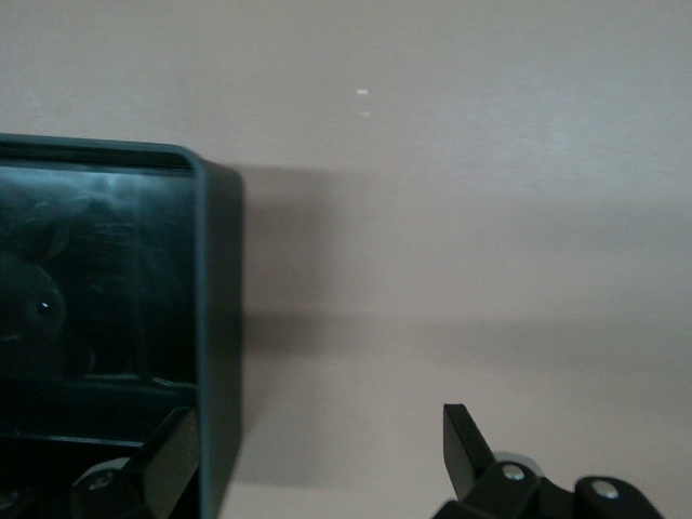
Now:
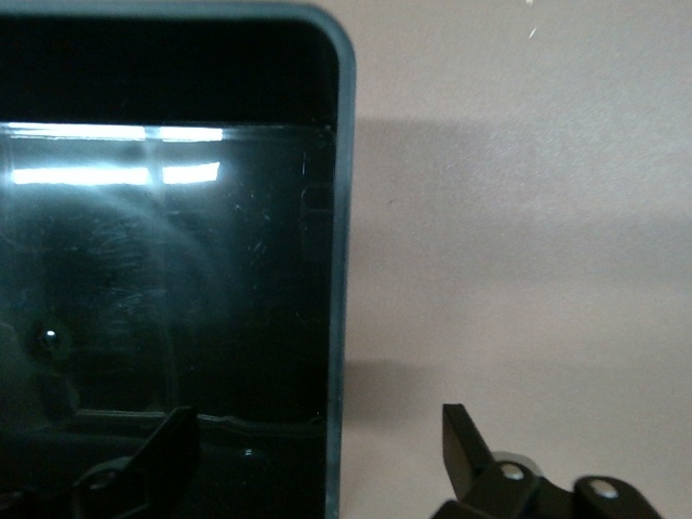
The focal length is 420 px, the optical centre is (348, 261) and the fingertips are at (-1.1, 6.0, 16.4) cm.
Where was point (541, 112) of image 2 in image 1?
[384, 163]
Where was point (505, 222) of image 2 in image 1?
[364, 227]
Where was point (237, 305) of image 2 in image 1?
[174, 288]
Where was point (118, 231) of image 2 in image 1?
[90, 236]
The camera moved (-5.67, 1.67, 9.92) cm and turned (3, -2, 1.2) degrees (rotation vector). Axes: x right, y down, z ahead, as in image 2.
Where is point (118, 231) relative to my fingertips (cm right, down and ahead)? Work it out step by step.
Same point in image 1: (90, 236)
Lens distortion: small
Corrected for the turn = (90, 236) rotated by (-3, 2, -1.2) degrees = (110, 263)
Shift in y = 263 − 231 = 32 px
Pixels from centre = 263 − 261 = 2 px
Depth = (focal length × move down − pixels from centre × move ahead) ÷ shift = (420 × 1.67 − 2 × 9.92) ÷ 32 = (701.4 − 19.84) ÷ 32 = 681.56 ÷ 32 = 21.3 cm
Right of the camera = (x − centre x) × depth ÷ focal length = (118 − 348) × 21.3 ÷ 420 = -11.7 cm
Down from the camera = (y − centre y) × depth ÷ focal length = (231 − 261) × 21.3 ÷ 420 = -1.5 cm
From the fingertips = (right, down, depth) − fingertips = (-11.7, -1.5, 21.3) − (-1.1, 6.0, 16.4) = (-10.6, -7.5, 4.9) cm
If I closed now, would that point be between the fingertips? no
